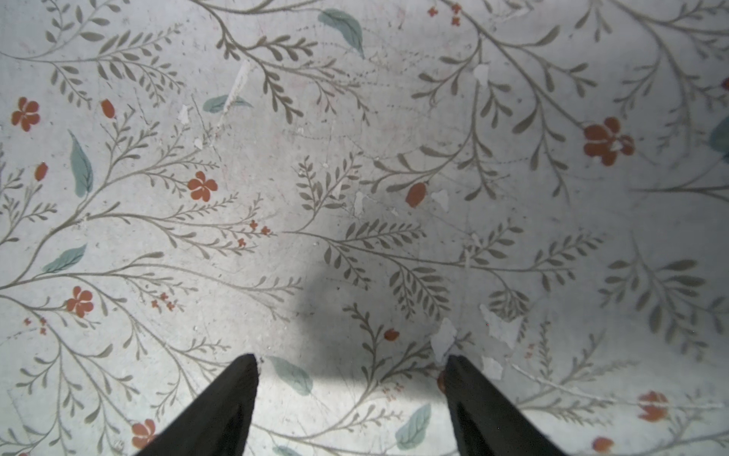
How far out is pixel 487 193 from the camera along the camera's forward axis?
112 mm

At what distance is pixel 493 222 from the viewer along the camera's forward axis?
0.112m

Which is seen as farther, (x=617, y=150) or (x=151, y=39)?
(x=151, y=39)

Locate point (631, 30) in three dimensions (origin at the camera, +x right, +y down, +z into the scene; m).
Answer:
(0.114, -0.074, 0.105)

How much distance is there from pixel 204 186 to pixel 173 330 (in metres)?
0.070

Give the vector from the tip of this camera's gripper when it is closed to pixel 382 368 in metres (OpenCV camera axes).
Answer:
(0.012, 0.012, 0.024)

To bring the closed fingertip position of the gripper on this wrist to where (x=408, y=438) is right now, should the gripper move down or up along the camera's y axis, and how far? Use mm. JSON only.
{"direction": "down", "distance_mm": 42}

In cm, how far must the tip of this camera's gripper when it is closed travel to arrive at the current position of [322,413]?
4.6

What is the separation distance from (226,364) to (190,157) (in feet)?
0.319

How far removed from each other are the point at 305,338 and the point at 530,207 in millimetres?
116

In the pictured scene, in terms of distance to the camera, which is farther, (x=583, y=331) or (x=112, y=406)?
(x=112, y=406)

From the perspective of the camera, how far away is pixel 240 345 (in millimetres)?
126

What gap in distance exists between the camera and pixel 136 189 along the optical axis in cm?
13.0

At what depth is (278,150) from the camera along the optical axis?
0.399 ft

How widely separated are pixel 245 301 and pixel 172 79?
4.28 inches

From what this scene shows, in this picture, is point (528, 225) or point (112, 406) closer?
point (528, 225)

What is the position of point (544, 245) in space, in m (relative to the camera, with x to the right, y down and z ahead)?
(0.082, 0.009, 0.110)

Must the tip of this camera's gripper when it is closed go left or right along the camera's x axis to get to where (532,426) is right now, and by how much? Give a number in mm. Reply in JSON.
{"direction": "right", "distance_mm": 43}

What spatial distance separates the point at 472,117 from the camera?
0.112 meters

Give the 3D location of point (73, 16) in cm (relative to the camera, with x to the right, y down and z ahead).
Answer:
(-14.6, -10.0, 13.2)

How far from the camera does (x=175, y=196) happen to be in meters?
0.128

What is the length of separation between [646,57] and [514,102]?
0.173 feet

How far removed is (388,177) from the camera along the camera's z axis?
0.117 meters

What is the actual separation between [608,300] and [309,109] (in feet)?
0.500

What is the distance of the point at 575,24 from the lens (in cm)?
10.7
